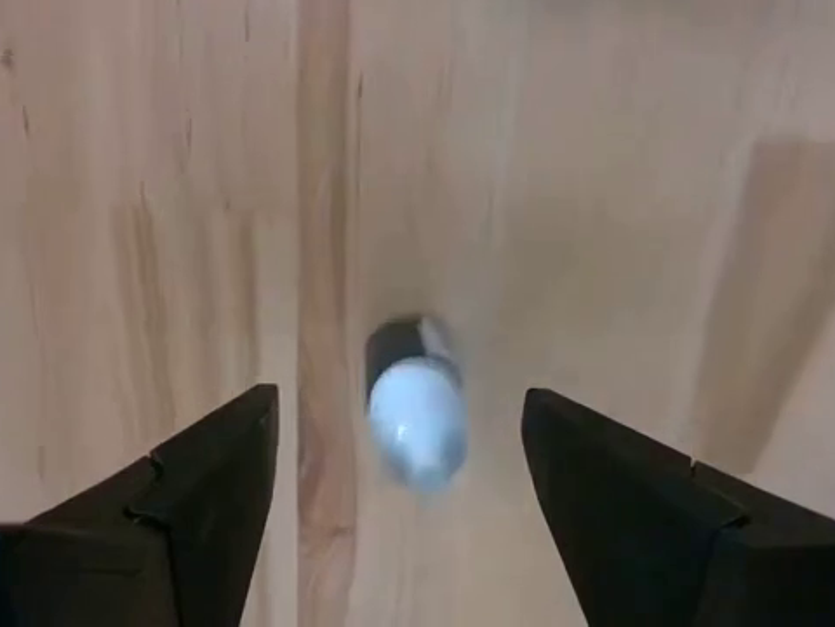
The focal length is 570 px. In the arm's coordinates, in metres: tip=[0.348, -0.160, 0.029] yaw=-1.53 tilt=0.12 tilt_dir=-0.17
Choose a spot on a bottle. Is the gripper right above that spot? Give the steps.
Bottle: at (416, 418)
Spot straight below the gripper: (413, 416)
Offset right in the picture ≈ 0.000 m
Offset up in the picture ≈ 0.003 m
Picture right, in the arm's axes = (cos(yaw), sin(yaw)) = (cos(-1.53), sin(-1.53)) = (0.041, -0.999)
Picture up, in the arm's axes = (-sin(yaw), cos(yaw)) = (0.999, 0.041)
Move = offset right · picture right + offset up · picture up = 0.000 · (0.041, -0.999) + 0.003 · (0.999, 0.041) = (0.003, 0.000) m
New position = tip + move = (0.348, -0.160) + (0.003, 0.000) = (0.351, -0.160) m
Distance to move = √(0.003² + 0.000²) = 0.003 m
Lined up (within 0.02 m)? 0.003 < 0.02, so yes
